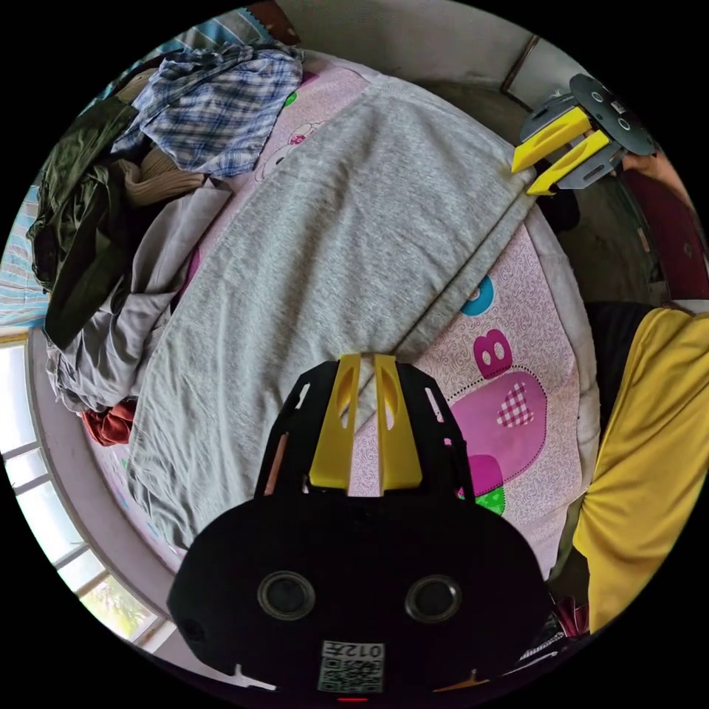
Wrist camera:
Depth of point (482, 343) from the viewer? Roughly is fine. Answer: about 0.19 meters
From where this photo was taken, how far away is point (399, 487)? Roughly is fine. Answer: about 0.06 meters
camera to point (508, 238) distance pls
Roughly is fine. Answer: about 0.16 meters
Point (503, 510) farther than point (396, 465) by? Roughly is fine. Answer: about 0.14 meters
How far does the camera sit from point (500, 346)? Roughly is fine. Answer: about 0.19 meters
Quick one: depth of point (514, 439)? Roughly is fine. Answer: about 0.19 meters
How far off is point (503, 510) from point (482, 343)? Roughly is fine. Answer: about 0.24 meters
